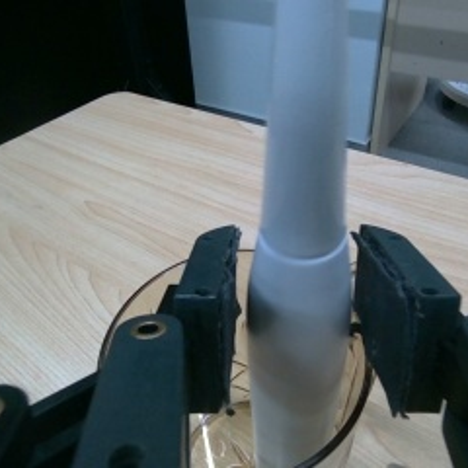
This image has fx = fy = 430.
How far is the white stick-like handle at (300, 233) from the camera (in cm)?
8.5
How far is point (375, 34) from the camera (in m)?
1.167
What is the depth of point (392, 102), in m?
1.371
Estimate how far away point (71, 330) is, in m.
0.251
